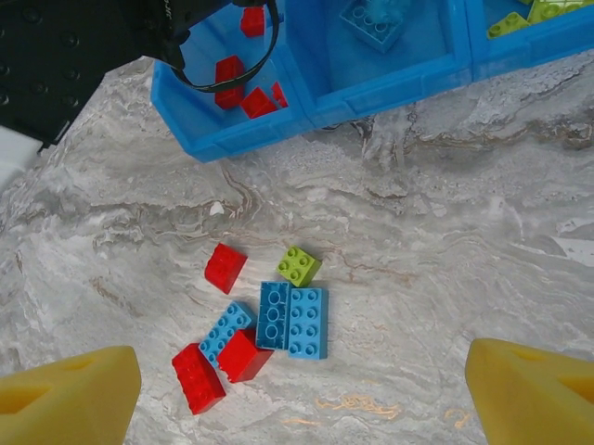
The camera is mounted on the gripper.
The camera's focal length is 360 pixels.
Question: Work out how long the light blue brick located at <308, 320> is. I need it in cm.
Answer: 6.2

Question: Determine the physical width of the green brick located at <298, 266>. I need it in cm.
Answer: 3.6

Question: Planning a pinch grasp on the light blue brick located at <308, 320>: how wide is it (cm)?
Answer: 3.6

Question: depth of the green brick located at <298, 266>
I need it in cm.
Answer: 35.4

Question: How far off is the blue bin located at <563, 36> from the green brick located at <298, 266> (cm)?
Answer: 28.9

